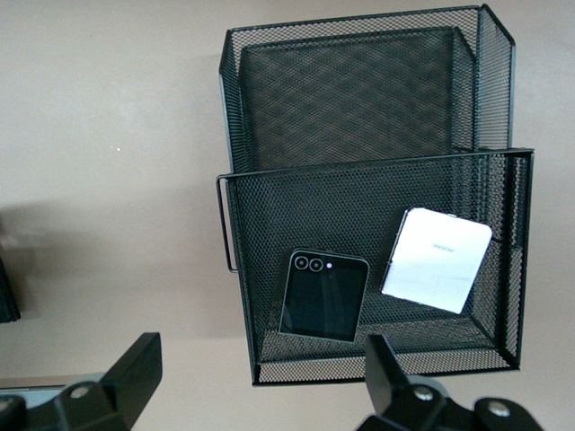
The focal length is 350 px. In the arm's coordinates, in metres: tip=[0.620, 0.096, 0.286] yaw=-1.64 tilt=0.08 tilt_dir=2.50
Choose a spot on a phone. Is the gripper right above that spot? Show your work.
Phone: at (326, 280)
Going straight down, the gripper lands at: (288, 222)
Error right in the picture ≈ 0.039 m
Error up in the picture ≈ -0.024 m
Picture right, in the arm's axes = (cos(yaw), sin(yaw)) = (cos(-1.64), sin(-1.64)) = (-0.069, -0.998)
Picture up, in the arm's axes = (-sin(yaw), cos(yaw)) = (0.998, -0.069)
Move = error right × picture right + error up × picture up = 0.039 × (-0.069, -0.998) + (-0.024) × (0.998, -0.069) = (-0.027, -0.037) m
Goal = tip + move = (0.620, 0.096) + (-0.027, -0.037) = (0.593, 0.059) m
Length of the move = √((-0.027)² + (-0.037)²) = 0.046 m
Lined up (within 0.02 m)? 0.046 ≥ 0.02, so no
